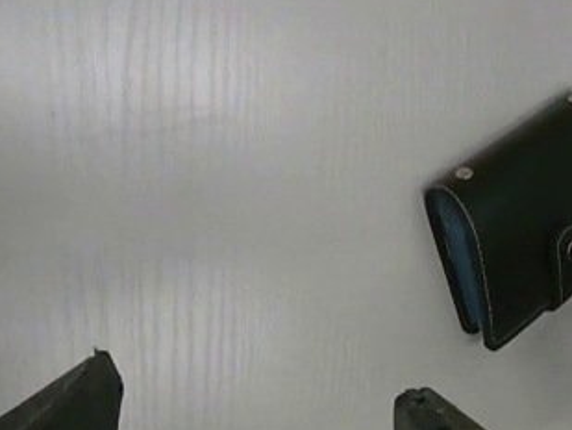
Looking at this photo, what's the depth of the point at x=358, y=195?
The camera is 27.4 centimeters from the point at x=358, y=195.
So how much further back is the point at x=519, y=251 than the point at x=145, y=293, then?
The point at x=519, y=251 is 6.8 centimeters farther back.
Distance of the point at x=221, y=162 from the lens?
It's 24.0 centimeters away.
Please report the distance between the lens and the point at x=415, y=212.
It's 29.1 centimeters away.
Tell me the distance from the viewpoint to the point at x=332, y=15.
The point at x=332, y=15 sits about 26.0 centimeters away.
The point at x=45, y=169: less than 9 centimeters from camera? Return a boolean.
False
